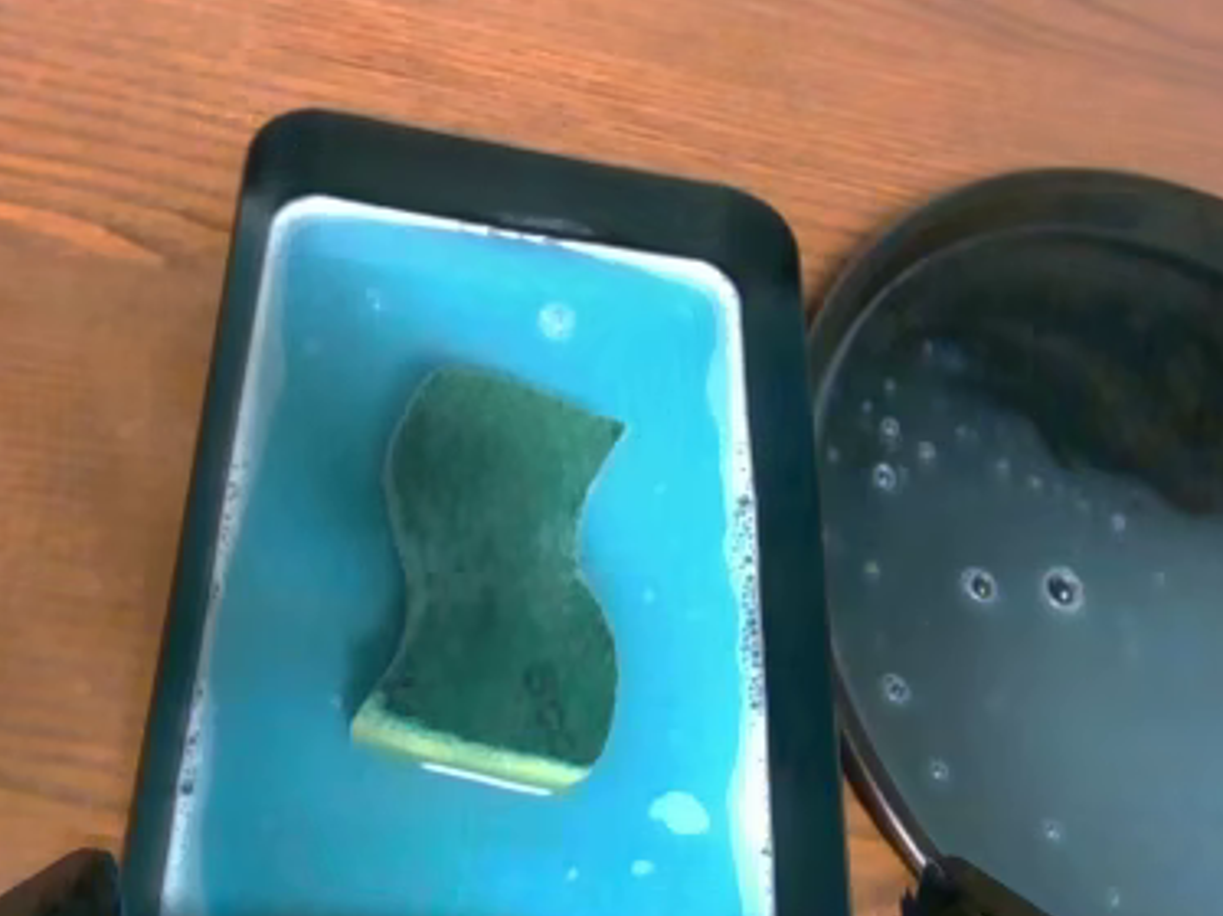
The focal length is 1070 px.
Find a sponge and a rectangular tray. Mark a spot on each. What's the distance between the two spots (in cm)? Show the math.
Sponge: at (505, 577), depth ≈ 30.6 cm
Rectangular tray: at (201, 603), depth ≈ 30.5 cm
Gap in the image plane ≈ 8.8 cm
Depth gap = 30.6 − 30.5 = 0.1 cm
Distance = √(gap in the image plane² + depth gap²) = √(8.8² + 0.1²) = 8.8 cm
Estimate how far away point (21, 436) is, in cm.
32.0
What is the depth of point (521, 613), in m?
0.301
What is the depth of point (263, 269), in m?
0.351
